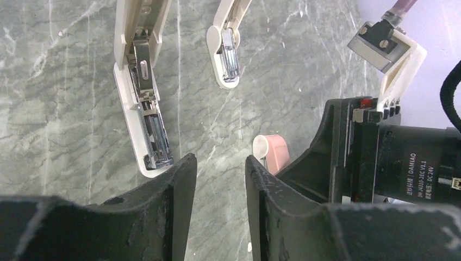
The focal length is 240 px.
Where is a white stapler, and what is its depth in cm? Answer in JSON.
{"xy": [223, 35], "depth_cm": 24.3}
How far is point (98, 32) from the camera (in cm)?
19.8
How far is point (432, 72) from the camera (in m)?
0.46
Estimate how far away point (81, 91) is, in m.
0.19
